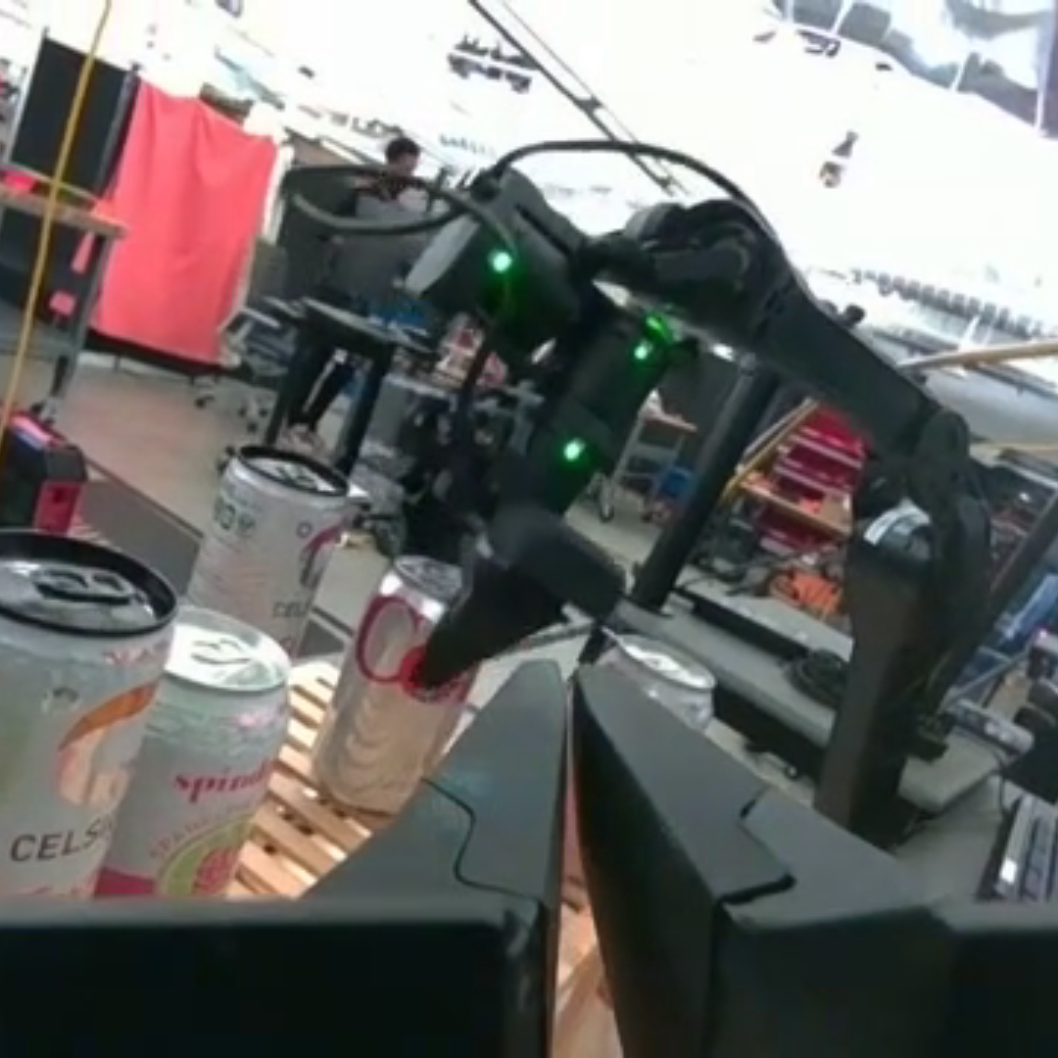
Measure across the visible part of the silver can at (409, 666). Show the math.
Real size ≈ 12.5 cm
Endpoints: (362, 810), (444, 565)
Size in pixels = √((444 − 362)² + (810 − 565)²) = 258 px
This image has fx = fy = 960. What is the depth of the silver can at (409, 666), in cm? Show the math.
Distance from the camera = focal length × real size / size in pixels = 960 × 12.5 / 258 = 46.5 cm
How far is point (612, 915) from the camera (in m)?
0.084
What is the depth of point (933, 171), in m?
4.611
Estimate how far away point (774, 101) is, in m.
4.742
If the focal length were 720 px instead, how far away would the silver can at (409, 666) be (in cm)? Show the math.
Distance from the camera = focal length × real size / size in pixels = 720 × 12.5 / 258 = 34.9 cm
